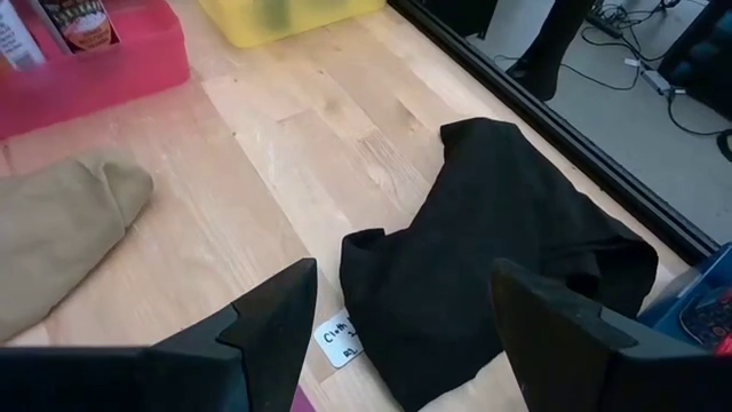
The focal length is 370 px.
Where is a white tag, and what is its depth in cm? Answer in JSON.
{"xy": [336, 338], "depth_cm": 28.9}
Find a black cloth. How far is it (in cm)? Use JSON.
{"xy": [504, 211], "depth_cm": 32.4}
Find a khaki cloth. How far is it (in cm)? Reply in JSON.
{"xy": [72, 205], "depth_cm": 29.0}
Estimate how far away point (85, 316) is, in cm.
28.1
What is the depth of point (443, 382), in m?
0.265
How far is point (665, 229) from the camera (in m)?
0.359
